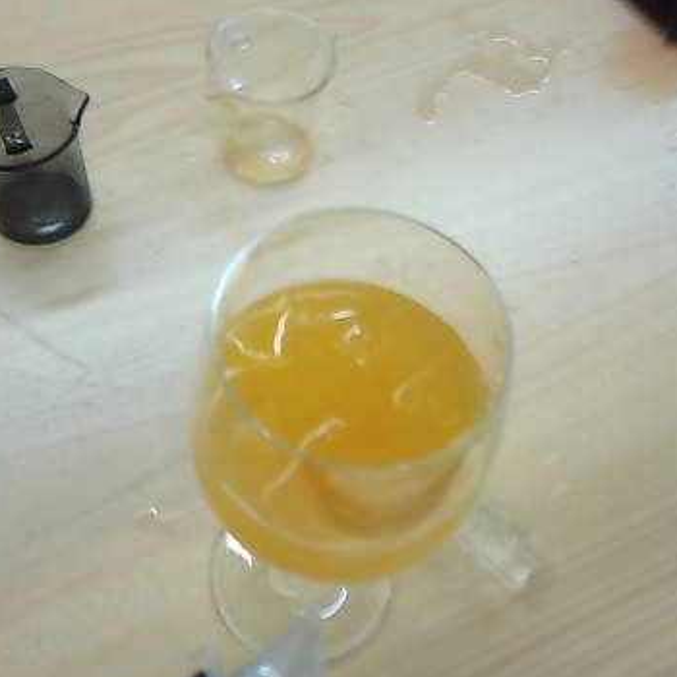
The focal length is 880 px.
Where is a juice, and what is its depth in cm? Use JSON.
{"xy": [341, 389], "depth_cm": 20.7}
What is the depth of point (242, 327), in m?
0.21
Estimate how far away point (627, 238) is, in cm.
44.7
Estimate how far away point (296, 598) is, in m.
0.35
